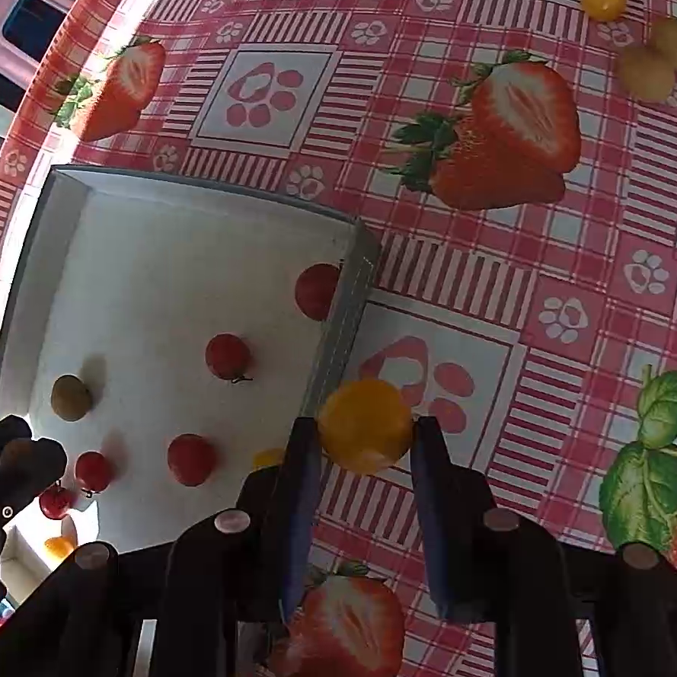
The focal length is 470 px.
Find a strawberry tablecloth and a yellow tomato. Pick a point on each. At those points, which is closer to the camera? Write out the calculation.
Strawberry tablecloth: pixel (528, 268), depth ≈ 17.7 cm
Yellow tomato: pixel (365, 426), depth ≈ 11.1 cm
Depths: 11.1 < 17.7
Answer: yellow tomato
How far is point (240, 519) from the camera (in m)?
0.076
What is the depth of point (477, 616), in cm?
6.4
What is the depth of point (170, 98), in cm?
25.2
